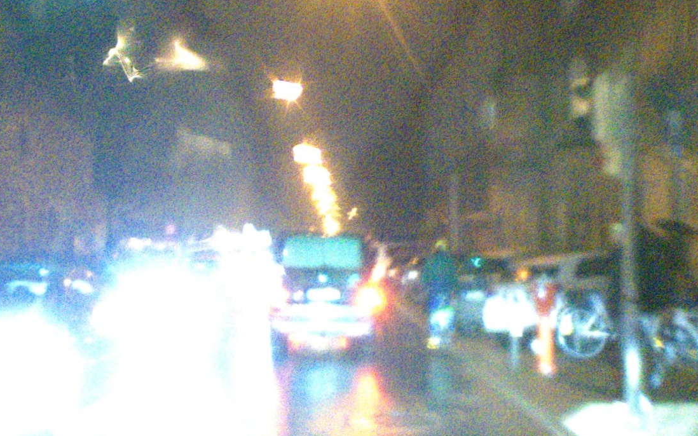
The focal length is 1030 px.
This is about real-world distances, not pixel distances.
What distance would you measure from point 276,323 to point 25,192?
3678 centimetres

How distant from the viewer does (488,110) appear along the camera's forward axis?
6024 cm

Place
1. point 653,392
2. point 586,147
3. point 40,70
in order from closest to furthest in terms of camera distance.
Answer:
1. point 653,392
2. point 586,147
3. point 40,70

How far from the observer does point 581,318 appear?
14521 millimetres

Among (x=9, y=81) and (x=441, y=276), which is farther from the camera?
(x=9, y=81)

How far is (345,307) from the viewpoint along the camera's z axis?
16.5 meters

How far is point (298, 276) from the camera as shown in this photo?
16.4 m

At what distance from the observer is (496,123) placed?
57260 mm

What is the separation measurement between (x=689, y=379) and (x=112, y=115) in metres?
66.5

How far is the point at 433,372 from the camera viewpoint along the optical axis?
54.6 feet

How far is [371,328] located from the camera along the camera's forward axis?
16553 mm

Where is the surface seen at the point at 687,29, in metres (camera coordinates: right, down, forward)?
(8.31, -4.41, 25.38)

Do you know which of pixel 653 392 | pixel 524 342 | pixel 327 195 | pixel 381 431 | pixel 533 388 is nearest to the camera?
pixel 381 431

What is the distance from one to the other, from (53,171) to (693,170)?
113ft

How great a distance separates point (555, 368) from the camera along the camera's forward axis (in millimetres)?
12545

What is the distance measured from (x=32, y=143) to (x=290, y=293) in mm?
37217

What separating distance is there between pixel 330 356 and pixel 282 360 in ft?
2.55

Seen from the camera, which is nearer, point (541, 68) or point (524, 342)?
point (524, 342)

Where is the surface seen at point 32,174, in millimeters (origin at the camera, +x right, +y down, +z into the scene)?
(-15482, -2005, 50463)

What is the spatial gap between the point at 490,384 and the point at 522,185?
114 feet

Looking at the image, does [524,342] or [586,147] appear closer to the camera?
[524,342]

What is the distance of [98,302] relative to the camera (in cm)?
901

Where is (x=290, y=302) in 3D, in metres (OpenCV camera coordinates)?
(-0.95, 1.30, 16.48)
